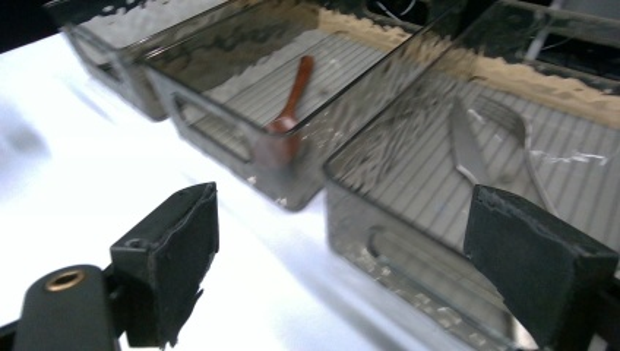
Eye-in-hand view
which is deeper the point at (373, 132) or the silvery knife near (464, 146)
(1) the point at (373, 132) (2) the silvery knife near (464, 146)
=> 2
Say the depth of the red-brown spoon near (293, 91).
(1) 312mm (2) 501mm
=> 1
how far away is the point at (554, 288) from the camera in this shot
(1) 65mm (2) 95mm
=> 1
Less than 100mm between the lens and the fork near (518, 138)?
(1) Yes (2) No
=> 2
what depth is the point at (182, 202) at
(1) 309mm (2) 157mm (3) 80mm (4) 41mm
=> 3
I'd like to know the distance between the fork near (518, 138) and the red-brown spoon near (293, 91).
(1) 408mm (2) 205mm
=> 2
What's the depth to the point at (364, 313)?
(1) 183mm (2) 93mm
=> 1
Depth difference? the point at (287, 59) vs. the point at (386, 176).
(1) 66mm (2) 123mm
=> 2
